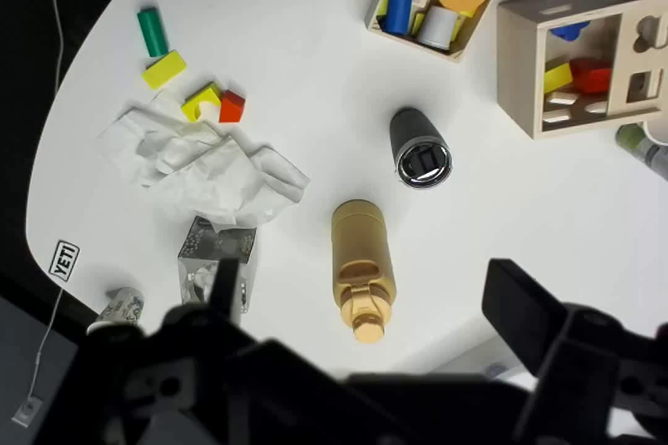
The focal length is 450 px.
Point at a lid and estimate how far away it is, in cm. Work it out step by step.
Position in the image: (424, 165)
Opposite edges: (402, 179), (447, 150)
Apparent size = sqrt((447 - 402)^2 + (179 - 150)^2) = 54 px
Real size: about 6.7 cm
Depth = focal length * real size / apparent size = 450 * 6.7 / 54 = 55.8 cm
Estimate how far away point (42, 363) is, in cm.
178.2
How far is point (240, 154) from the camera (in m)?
0.727
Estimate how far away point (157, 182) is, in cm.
76.7
